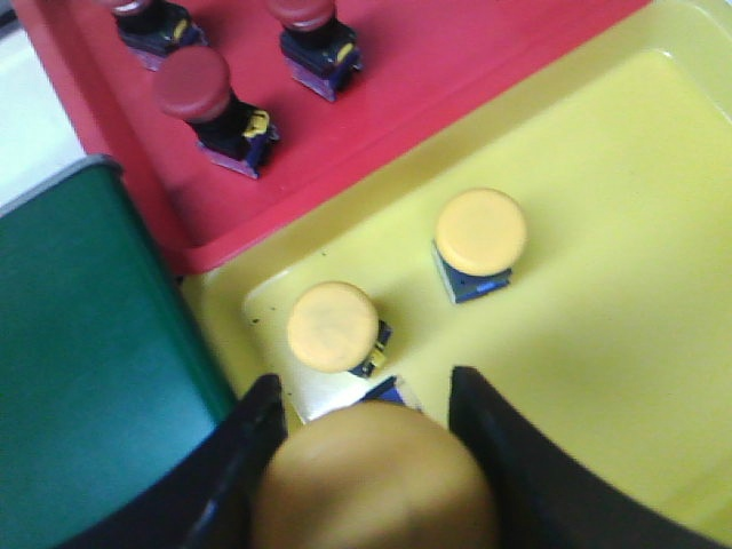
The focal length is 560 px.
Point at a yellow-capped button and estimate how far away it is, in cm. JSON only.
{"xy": [482, 223], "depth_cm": 23.1}
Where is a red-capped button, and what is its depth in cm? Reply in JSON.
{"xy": [191, 86], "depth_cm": 26.2}
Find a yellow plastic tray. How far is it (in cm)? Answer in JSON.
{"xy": [606, 342], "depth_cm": 28.6}
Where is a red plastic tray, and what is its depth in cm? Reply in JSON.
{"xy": [438, 56], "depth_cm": 33.6}
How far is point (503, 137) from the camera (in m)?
0.318
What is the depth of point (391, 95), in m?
0.333
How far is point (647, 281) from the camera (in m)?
0.291
